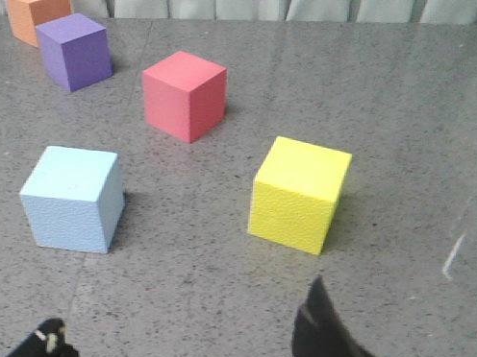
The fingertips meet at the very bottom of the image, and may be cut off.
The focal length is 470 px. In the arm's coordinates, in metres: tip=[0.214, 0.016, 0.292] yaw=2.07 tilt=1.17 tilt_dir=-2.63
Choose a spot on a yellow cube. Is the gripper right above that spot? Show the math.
Yellow cube: pixel (300, 177)
Where the gripper would land: below the picture
Gap right in the picture ≈ 0.086 m
Gap up in the picture ≈ 0.215 m
Picture right, in the arm's axes = (cos(yaw), sin(yaw)) = (cos(2.07), sin(2.07)) = (-0.479, 0.878)
Picture up, in the arm's axes = (-sin(yaw), cos(yaw)) = (-0.878, -0.479)
Move = gap right × picture right + gap up × picture up = 0.086 × (-0.479, 0.878) + 0.215 × (-0.878, -0.479) = (-0.230, -0.027) m
Target = tip + move = (0.214, 0.016) + (-0.230, -0.027) = (-0.016, -0.011) m
Length of the move = √((-0.230)² + (-0.027)²) = 0.232 m
Lined up (within 0.02 m)? 0.232 ≥ 0.02, so no
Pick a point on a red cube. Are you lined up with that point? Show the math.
Red cube: pixel (185, 86)
Where the gripper would land: below the picture
Gap right in the picture ≈ 0.003 m
Gap up in the picture ≈ 0.352 m
Picture right, in the arm's axes = (cos(yaw), sin(yaw)) = (cos(2.07), sin(2.07)) = (-0.479, 0.878)
Picture up, in the arm's axes = (-sin(yaw), cos(yaw)) = (-0.878, -0.479)
Move = gap right × picture right + gap up × picture up = 0.003 × (-0.479, 0.878) + 0.352 × (-0.878, -0.479) = (-0.310, -0.166) m
Target = tip + move = (0.214, 0.016) + (-0.310, -0.166) = (-0.096, -0.150) m
Length of the move = √((-0.310)² + (-0.166)²) = 0.352 m
Lined up (within 0.02 m)? 0.352 ≥ 0.02, so no
